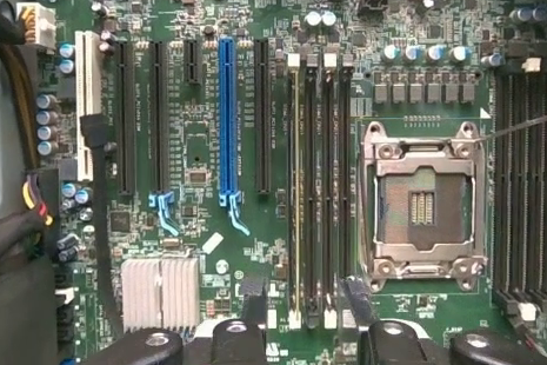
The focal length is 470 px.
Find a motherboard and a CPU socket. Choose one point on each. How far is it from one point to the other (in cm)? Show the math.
Motherboard: pixel (304, 119), depth ≈ 27.7 cm
CPU socket: pixel (421, 186), depth ≈ 27.8 cm
Difference in the image plane ≈ 8.1 cm
Depth difference = 27.8 − 27.7 = 0.1 cm
Total distance = √(difference in the image plane² + depth difference²) = √(8.1² + 0.1²) = 8.1 cm
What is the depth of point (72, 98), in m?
0.28
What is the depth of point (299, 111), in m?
0.28
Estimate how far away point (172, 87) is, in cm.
27.9
